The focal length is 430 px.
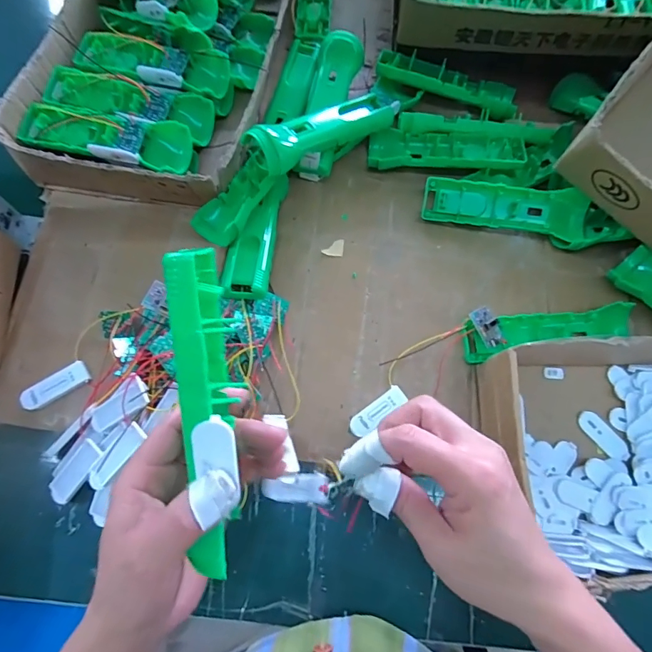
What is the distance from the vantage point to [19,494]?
1.213 feet

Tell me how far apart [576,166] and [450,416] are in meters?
0.29

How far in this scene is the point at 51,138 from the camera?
42.6 centimetres

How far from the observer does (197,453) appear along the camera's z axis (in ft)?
0.67

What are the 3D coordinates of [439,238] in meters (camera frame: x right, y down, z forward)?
(0.118, -0.091, 0.451)

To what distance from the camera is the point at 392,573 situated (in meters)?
0.35

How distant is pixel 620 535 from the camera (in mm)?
343

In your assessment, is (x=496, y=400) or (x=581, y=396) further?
(x=581, y=396)

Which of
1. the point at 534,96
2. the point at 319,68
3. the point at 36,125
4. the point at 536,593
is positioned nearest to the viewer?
the point at 536,593

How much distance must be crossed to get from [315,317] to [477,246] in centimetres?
18.6

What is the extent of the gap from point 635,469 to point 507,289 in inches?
7.53

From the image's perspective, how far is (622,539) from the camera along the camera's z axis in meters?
0.34

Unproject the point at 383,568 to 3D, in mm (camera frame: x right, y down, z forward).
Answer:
(47, 199, 351)

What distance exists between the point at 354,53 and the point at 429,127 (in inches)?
4.73

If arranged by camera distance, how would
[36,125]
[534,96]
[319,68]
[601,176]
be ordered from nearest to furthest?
[601,176], [36,125], [319,68], [534,96]

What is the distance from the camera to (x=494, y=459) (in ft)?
0.70

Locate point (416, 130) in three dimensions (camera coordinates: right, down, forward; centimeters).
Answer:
(9.9, -21.3, 47.2)

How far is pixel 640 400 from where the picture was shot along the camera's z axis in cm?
38.0

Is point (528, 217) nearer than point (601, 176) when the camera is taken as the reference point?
No

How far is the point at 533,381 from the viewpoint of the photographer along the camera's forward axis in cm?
40.0

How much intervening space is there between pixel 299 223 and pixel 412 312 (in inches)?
5.97

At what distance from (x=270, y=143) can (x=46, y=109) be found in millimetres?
231

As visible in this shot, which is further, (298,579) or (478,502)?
(298,579)
